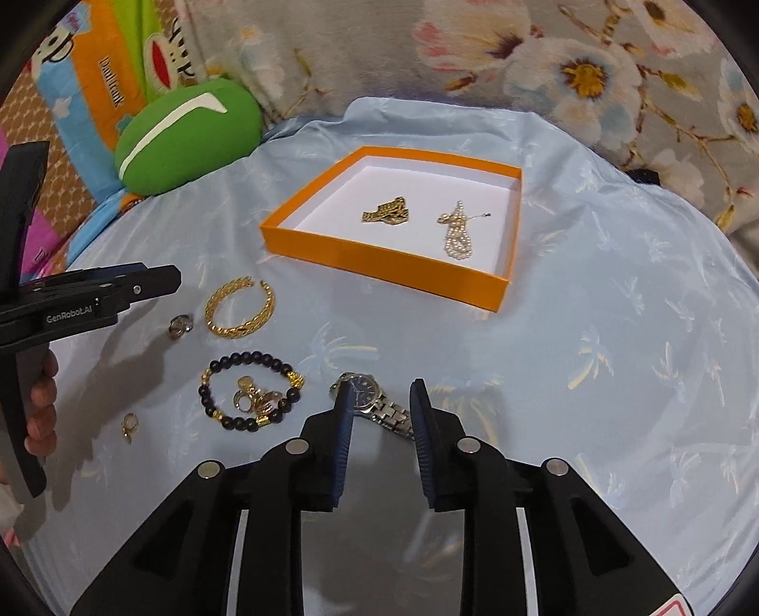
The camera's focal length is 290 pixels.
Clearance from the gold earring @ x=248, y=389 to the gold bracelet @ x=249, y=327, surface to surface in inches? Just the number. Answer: 1.4
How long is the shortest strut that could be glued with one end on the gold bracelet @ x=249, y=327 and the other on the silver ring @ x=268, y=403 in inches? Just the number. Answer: 2.1
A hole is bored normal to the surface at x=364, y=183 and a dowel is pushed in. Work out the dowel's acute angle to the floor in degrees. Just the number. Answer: 87
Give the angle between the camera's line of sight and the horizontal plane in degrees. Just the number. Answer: 49
